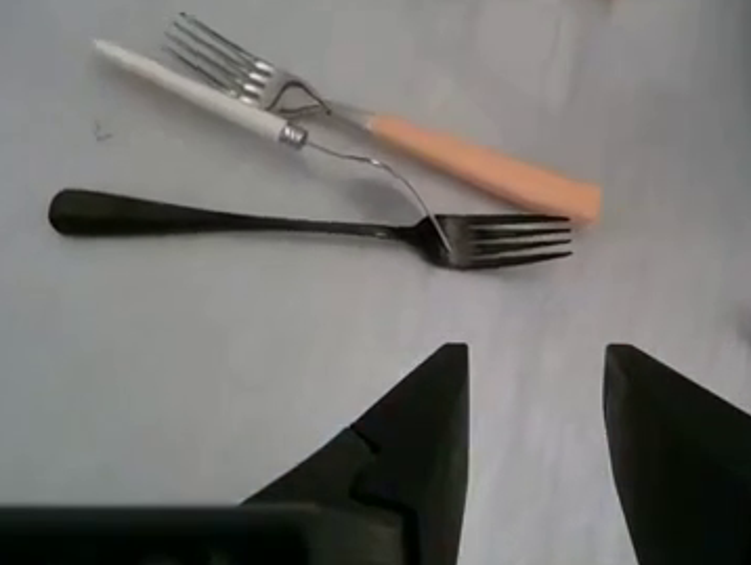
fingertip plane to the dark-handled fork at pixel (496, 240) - 19 cm
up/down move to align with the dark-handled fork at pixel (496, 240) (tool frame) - 4 cm down
